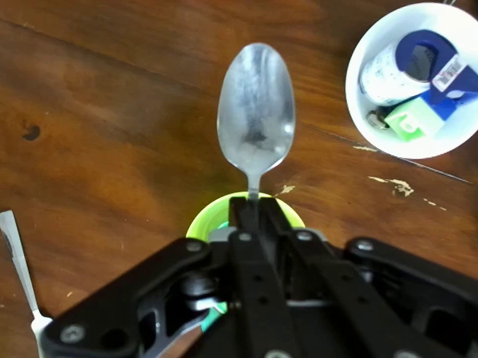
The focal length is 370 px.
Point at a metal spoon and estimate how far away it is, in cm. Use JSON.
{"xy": [256, 105], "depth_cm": 17.3}
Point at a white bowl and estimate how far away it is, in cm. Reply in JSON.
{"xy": [358, 89], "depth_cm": 34.6}
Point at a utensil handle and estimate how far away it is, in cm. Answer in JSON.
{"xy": [19, 264], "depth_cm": 39.1}
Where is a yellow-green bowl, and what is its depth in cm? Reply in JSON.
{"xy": [206, 219], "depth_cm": 34.0}
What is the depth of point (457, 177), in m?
0.377
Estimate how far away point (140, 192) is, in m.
0.381
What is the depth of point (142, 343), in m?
0.091
